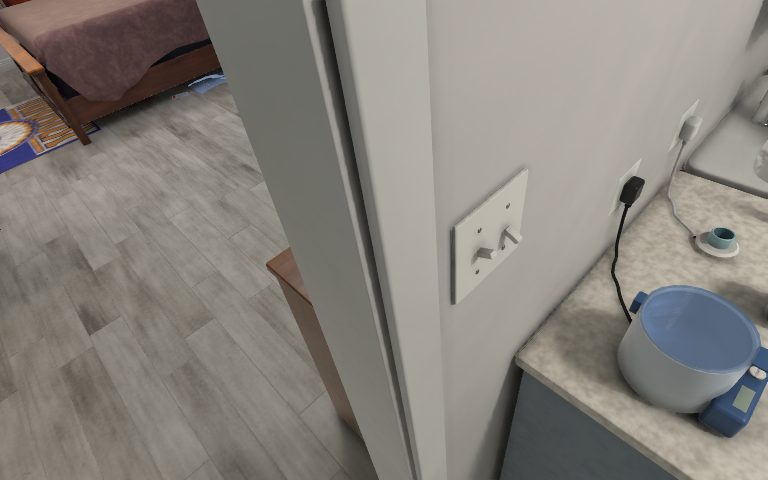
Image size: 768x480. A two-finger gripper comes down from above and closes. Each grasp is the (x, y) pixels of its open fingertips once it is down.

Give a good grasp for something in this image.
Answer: [[689, 240], [742, 257]]

